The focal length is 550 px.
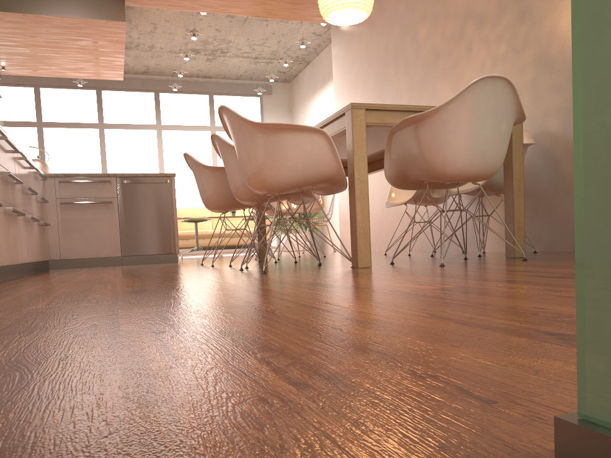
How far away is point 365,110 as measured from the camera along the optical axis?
9.05ft

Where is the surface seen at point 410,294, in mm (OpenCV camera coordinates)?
(259, 161, 1335)

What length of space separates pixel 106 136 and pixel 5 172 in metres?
7.44

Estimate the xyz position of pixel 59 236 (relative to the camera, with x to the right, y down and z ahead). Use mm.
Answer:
(-2314, 73, 5174)

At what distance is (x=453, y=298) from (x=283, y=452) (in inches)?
36.4

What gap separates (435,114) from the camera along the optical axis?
8.58ft

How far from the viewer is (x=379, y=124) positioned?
2799 millimetres

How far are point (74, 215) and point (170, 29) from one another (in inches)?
168

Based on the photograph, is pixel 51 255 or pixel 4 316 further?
pixel 51 255

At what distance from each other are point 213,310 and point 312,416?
80 centimetres

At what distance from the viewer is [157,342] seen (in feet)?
2.67

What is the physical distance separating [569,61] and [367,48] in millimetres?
3101

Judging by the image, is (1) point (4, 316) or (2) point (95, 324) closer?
(2) point (95, 324)

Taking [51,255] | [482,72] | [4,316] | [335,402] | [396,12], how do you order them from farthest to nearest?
[396,12] > [51,255] > [482,72] > [4,316] > [335,402]

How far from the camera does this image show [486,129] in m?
2.63

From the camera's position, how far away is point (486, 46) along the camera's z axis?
445cm

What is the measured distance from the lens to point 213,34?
871 cm

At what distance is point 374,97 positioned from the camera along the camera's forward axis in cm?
629

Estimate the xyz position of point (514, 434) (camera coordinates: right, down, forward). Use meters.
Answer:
(0.14, 0.14, 0.37)

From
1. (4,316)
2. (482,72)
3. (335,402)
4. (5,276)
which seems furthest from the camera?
(482,72)

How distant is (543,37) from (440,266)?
7.37 ft

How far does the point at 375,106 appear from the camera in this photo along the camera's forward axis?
278cm

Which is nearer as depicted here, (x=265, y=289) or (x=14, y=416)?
(x=14, y=416)
